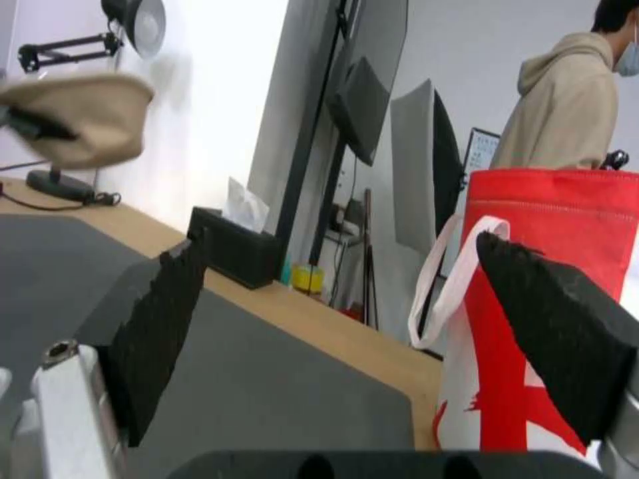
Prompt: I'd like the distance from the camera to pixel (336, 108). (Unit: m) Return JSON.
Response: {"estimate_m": 0.904}

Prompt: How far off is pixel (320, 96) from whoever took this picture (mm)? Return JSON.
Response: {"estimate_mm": 1035}

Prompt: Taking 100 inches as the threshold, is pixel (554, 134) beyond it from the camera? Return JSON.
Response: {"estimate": false}

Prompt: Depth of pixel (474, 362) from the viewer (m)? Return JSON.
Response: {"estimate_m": 0.309}

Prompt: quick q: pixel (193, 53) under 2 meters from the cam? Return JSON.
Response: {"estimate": true}

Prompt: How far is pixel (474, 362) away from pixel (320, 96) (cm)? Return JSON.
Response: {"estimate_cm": 85.7}

